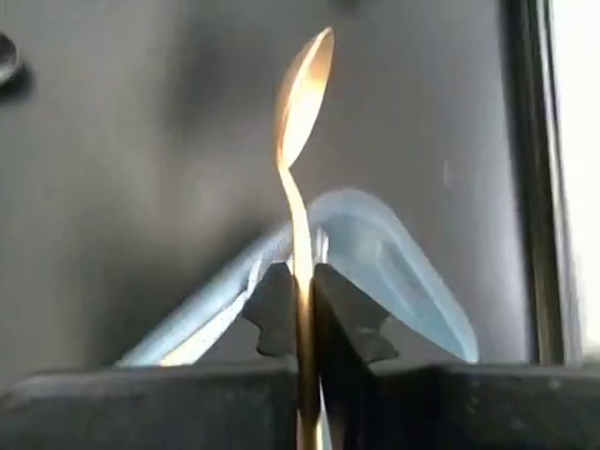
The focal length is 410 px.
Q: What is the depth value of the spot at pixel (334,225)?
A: Approx. 0.284 meters
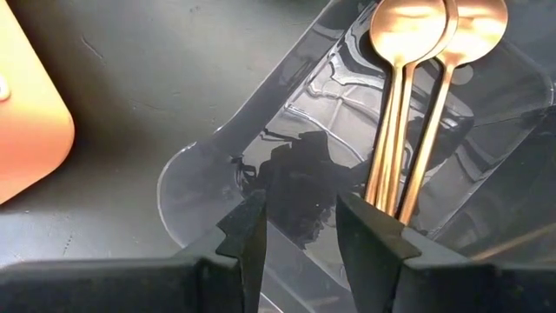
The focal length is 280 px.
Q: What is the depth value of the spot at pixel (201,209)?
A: Approx. 0.193 meters
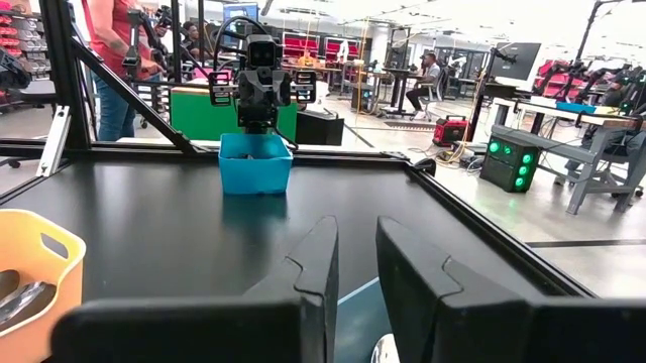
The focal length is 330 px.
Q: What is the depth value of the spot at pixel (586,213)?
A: Approx. 3.173 meters
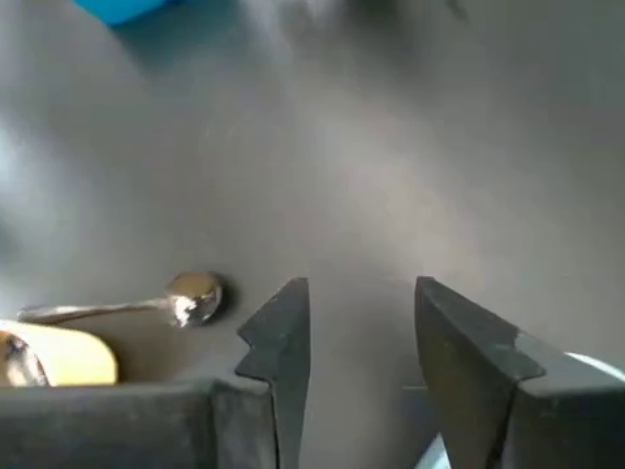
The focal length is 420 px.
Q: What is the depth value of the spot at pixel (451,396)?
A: Approx. 0.083 meters
